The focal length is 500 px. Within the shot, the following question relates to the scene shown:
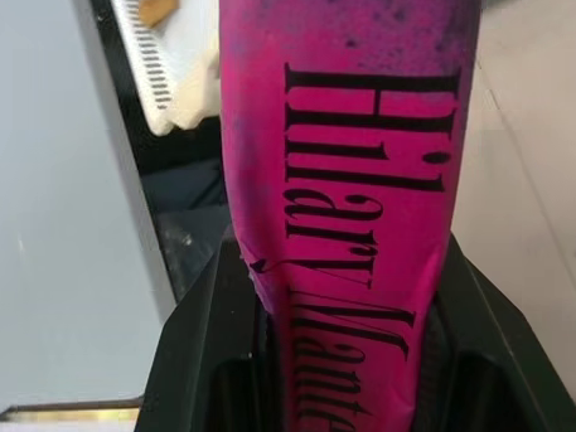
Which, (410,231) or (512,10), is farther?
(512,10)

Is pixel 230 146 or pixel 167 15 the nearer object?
pixel 230 146

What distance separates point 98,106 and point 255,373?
28.40 inches

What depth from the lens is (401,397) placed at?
0.074 metres

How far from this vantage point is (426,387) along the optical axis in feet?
0.231

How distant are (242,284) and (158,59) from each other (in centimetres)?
60.3

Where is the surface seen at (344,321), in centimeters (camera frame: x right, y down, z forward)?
(0.8, 1.4, 6.8)

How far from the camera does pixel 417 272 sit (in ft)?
0.208

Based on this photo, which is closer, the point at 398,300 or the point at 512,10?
the point at 398,300

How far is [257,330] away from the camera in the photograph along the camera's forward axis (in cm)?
6.6

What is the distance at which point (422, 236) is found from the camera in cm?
6.1

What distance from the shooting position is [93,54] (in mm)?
710

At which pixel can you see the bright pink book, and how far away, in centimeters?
[349, 140], 5.8 centimeters

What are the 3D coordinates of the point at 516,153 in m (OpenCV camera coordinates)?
(0.141, -0.039, 0.308)

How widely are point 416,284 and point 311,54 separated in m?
0.031

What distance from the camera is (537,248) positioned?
1.028ft

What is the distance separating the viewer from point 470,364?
0.204 feet
